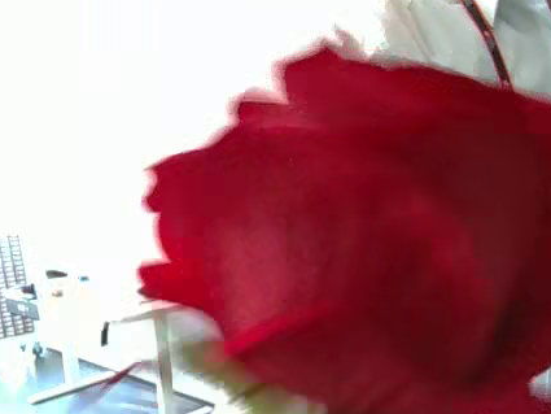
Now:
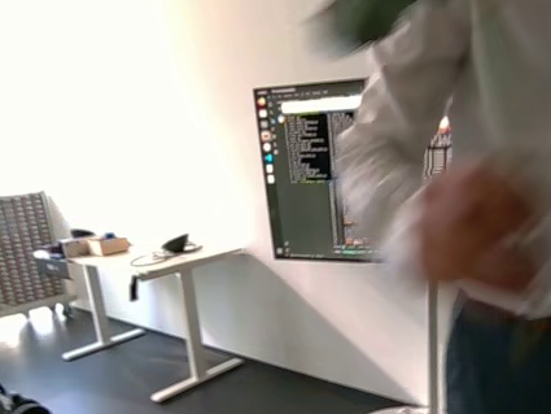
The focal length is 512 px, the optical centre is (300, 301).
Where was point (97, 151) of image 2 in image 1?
[77, 192]
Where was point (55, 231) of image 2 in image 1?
[29, 269]
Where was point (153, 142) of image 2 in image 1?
[133, 186]
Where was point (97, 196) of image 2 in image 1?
[75, 236]
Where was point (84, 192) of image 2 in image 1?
[62, 232]
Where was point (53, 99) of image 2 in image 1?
[36, 139]
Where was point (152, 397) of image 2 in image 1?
out of view
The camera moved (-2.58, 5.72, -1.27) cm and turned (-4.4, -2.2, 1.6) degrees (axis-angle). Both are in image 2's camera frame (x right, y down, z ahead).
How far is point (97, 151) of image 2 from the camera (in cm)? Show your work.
In image 1: (77, 192)
Lens distortion: small
With the camera's turn undone = (77, 192) rotated by (4.4, 2.2, -1.6) degrees = (93, 158)
Parallax in y = 158 − 151 = 7 px, too small to triangulate
Depth by eye ≈ 351.0 cm
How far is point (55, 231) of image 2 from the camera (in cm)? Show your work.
In image 1: (29, 269)
Lens distortion: small
With the camera's turn undone = (29, 269) rotated by (4.4, 2.2, -1.6) degrees = (51, 238)
Parallax in y = 238 − 231 = 7 px, too small to triangulate
Depth by eye ≈ 428.0 cm
